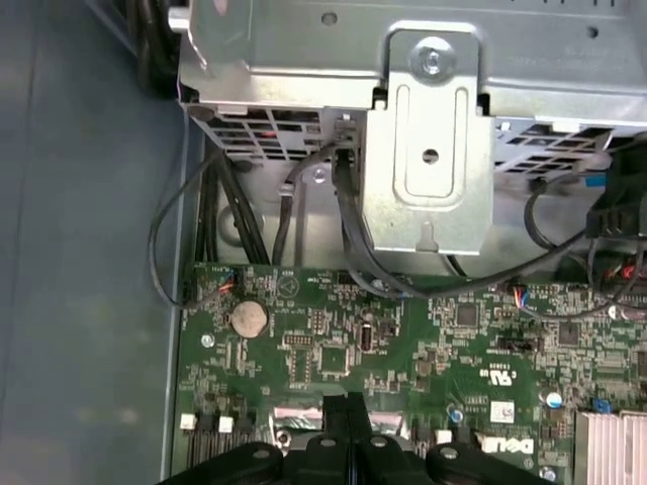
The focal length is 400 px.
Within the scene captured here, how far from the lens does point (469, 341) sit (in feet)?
0.742

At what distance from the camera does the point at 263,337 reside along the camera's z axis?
228mm

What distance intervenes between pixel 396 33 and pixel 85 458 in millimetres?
196

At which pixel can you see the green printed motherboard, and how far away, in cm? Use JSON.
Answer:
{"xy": [333, 344], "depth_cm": 22.7}

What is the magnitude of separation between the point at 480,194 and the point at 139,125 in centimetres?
14.5

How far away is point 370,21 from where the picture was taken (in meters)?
0.152

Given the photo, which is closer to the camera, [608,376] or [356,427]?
[356,427]

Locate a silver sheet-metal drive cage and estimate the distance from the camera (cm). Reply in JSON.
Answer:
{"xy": [430, 152], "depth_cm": 15.2}

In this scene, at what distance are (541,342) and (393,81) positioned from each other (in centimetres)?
16.7

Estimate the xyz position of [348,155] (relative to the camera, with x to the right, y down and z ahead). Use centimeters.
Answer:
(1.2, -3.9, 17.3)

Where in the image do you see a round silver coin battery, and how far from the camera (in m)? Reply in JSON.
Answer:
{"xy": [248, 318], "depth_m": 0.223}

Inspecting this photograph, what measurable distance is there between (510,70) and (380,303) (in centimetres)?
13.1

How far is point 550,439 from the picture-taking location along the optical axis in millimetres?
221

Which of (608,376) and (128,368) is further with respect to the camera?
(608,376)

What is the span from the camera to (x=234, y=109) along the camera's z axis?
15.8 centimetres

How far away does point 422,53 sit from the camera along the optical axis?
0.494ft

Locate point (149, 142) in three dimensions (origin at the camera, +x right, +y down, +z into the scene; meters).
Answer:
(-0.079, -0.048, 0.184)

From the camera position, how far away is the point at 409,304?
0.228m

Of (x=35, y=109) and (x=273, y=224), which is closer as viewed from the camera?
(x=35, y=109)

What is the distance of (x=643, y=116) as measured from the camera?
15.1cm
